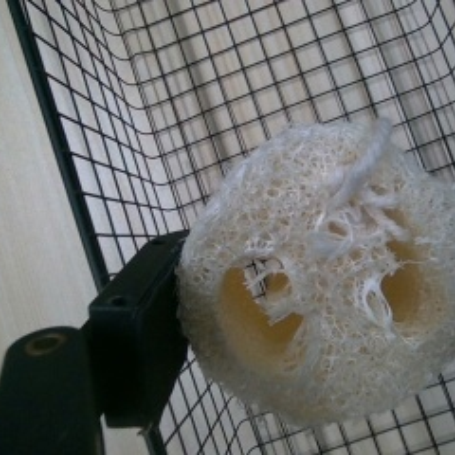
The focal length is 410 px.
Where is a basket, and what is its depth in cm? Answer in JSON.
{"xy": [175, 80], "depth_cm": 20.1}
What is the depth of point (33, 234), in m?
0.205
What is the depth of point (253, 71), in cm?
19.7
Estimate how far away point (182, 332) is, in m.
0.083
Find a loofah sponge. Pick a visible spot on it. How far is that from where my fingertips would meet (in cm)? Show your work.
Where the fingertips would meet: pixel (314, 251), depth ≈ 11.2 cm
Loofah sponge: pixel (334, 279), depth ≈ 7.3 cm
Ahead = object depth - fingertip depth = 7.3 - 11.2 = -3.9 cm
Right of the fingertips ≈ 0.0 cm
Down from the fingertips ≈ 0.3 cm
Distance = √(ahead² + right² + down²) = √((-3.9)² + 0.0² + 0.3²) = 3.9 cm
